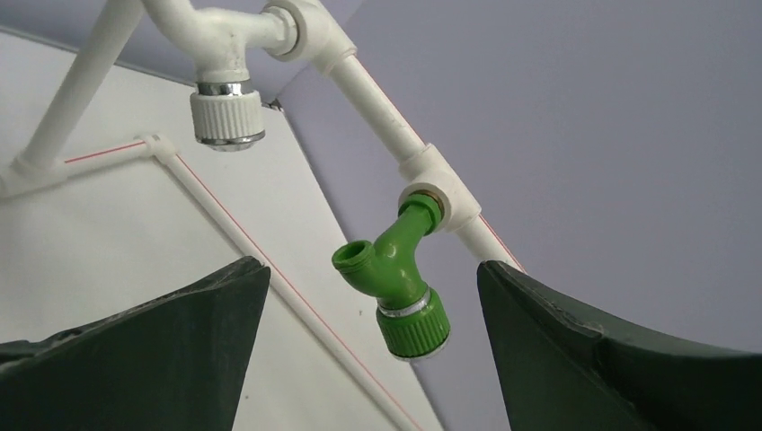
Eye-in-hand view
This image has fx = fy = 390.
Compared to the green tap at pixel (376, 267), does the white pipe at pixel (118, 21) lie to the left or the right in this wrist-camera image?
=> left
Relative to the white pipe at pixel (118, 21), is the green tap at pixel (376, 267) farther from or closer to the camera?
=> closer
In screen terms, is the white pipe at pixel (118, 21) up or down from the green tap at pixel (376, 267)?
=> up
